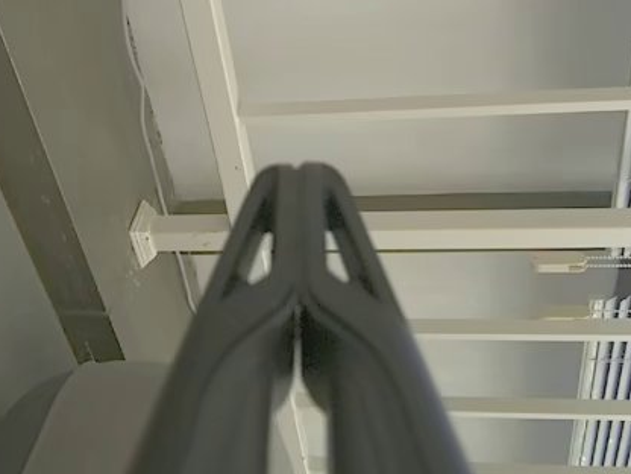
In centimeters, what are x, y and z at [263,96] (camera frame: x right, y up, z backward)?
(-8.2, 22.2, -115.9)

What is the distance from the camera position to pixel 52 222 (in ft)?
2.809

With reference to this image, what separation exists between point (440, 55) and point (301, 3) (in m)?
0.221

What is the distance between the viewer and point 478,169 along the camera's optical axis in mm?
1192

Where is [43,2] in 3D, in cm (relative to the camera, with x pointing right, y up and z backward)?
(-29.7, 25.5, -77.4)

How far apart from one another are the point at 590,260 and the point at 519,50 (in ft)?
1.061

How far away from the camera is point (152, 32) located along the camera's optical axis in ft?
3.430

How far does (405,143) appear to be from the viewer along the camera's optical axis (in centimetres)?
117.2

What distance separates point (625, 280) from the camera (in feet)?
3.833

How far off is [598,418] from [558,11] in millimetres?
653

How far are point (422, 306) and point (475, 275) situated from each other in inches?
4.41

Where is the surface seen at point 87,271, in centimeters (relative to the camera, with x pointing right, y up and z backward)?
(-27.9, -4.2, -90.7)

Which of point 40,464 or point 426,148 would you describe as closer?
point 40,464

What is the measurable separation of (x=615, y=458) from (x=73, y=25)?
3.796 ft

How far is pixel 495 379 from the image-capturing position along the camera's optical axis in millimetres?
1324

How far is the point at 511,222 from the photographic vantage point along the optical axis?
39.52 inches

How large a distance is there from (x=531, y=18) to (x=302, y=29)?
327 mm

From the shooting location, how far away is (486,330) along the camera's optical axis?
3.741 feet

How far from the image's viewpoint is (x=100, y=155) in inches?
36.42

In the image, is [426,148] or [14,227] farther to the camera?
[426,148]
